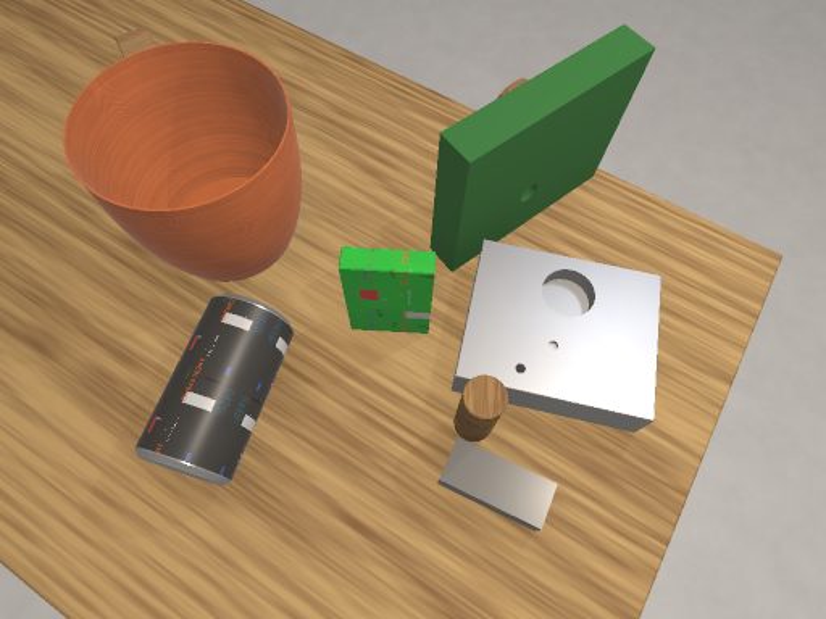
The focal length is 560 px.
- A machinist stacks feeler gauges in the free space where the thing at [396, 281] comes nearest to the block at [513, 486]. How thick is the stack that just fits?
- About 0.090 m.
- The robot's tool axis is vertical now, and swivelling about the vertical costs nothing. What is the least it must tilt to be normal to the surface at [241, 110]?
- About 84°.
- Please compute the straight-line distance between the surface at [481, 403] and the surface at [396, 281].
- About 0.098 m.
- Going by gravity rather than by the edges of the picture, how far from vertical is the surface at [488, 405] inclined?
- About 90°.
